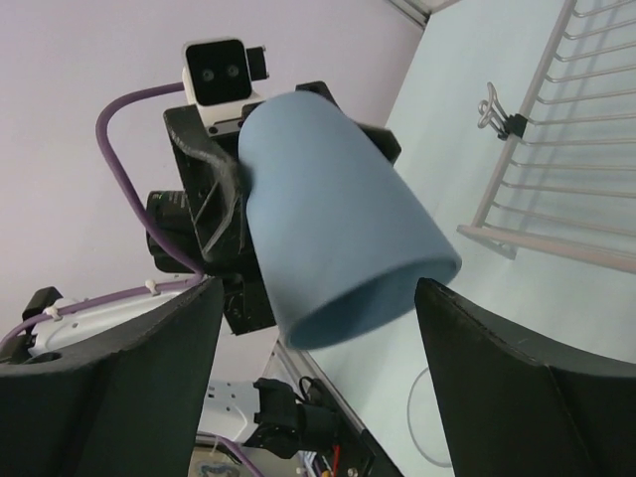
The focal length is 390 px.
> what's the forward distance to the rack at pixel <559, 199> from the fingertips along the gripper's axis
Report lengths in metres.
0.204 m.
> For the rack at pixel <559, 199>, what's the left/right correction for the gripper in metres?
Right by 0.247 m.
